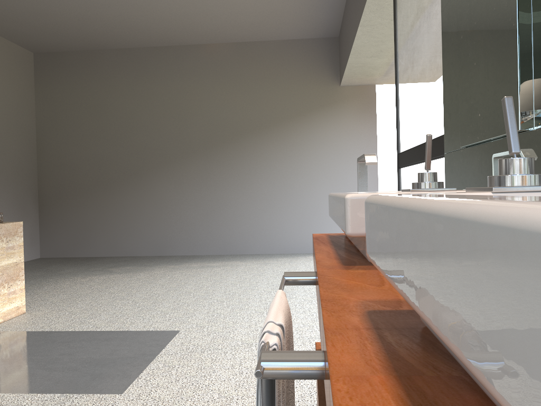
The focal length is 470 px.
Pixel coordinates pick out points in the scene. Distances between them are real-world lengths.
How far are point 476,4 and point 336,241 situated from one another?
2.48 ft

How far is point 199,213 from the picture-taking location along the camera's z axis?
669 centimetres

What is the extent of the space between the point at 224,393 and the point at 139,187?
5.11 metres

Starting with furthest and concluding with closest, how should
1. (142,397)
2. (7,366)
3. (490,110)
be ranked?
1. (7,366)
2. (142,397)
3. (490,110)

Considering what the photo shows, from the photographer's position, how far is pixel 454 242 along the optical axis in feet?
0.79

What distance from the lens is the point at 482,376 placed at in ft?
0.68

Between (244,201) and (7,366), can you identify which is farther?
(244,201)

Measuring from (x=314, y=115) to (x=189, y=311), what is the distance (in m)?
3.86

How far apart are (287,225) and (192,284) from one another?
2352 mm

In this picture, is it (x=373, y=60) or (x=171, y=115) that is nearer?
(x=373, y=60)

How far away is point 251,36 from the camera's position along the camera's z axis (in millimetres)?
6398

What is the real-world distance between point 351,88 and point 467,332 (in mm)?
6554

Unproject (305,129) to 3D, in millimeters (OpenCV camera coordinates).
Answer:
(484, -966, 6557)

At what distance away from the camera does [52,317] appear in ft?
11.1

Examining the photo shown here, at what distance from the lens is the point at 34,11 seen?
17.5 ft

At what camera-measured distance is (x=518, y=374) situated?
0.17 m

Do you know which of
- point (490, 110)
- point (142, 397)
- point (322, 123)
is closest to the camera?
point (490, 110)

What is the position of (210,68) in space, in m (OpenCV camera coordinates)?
(-0.86, -1.83, 6.65)

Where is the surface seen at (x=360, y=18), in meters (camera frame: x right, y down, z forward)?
(0.77, -1.55, 4.04)

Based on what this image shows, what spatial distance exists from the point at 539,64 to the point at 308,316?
2513 millimetres

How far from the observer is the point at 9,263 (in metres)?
3.38

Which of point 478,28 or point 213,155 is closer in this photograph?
point 478,28

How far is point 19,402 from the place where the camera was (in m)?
1.99
